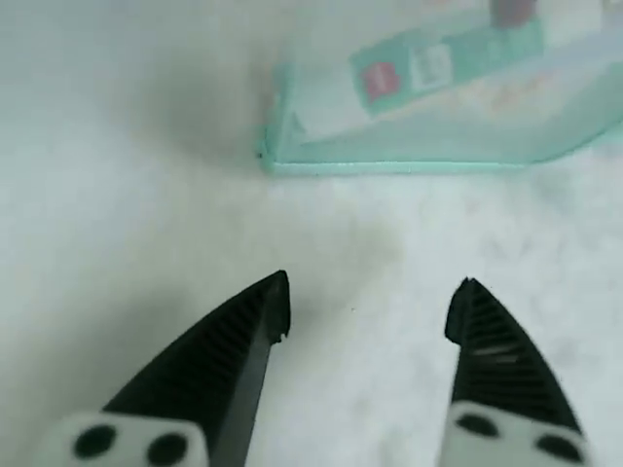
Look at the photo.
### Is the camera more than 400 mm away from the spot at <253, 229>? Write 1 for yes and 0 for no.
0

### Find the depth of the spot at <258, 372>. In millimetres, please. Number only.
113

### What distance separates the spot at <177, 440> from the spot at <290, 181> (millimetres)? Number only.
132

